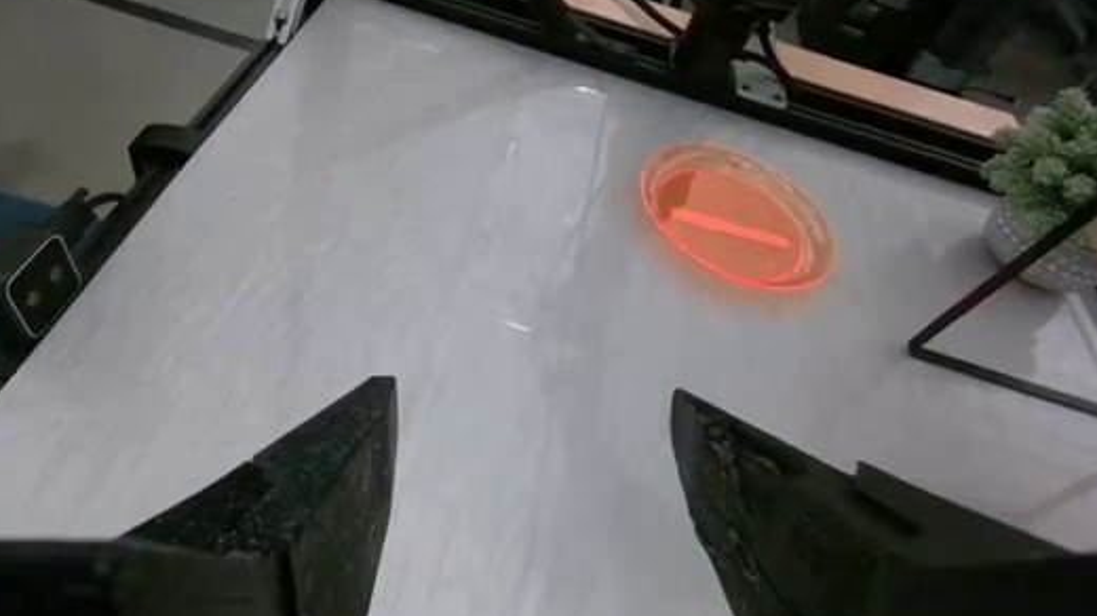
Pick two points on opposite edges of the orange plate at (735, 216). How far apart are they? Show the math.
Actual span ~ 15.2 cm
Edges: (643, 171), (830, 264)
Span in pixels = sqrt((830 - 643)**2 + (264 - 171)**2) = 209 px
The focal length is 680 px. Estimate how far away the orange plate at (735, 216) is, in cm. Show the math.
Distance = focal length * actual span / span in pixels = 680 * 15.2 / 209 = 49.5 cm
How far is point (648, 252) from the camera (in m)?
0.478
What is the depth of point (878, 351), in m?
0.459
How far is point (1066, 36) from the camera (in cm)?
306.7
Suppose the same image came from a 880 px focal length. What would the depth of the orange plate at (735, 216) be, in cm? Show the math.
Distance = focal length * actual span / span in pixels = 880 * 15.2 / 209 = 64.0 cm
